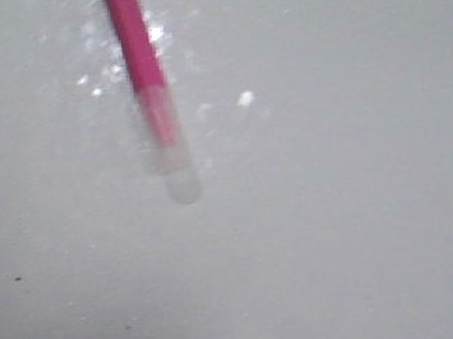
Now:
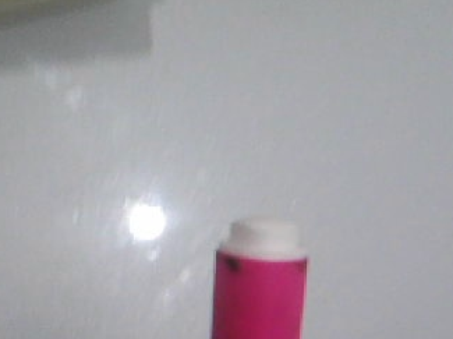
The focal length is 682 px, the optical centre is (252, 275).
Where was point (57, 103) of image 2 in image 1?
out of view
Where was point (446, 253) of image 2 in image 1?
out of view
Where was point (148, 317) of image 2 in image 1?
out of view
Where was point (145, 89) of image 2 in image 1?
out of view
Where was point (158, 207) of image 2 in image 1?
out of view
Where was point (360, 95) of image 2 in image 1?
out of view
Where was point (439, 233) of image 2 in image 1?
out of view
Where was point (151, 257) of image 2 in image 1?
out of view
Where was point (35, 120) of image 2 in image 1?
out of view
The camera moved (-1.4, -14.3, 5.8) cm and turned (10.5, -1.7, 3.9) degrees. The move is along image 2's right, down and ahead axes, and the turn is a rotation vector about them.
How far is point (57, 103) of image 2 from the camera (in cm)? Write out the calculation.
In image 1: out of view, so can't triangulate
Estimated depth ≈ 34.4 cm
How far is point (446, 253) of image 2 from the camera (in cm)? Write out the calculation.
In image 1: out of view, so can't triangulate
Estimated depth ≈ 30.4 cm
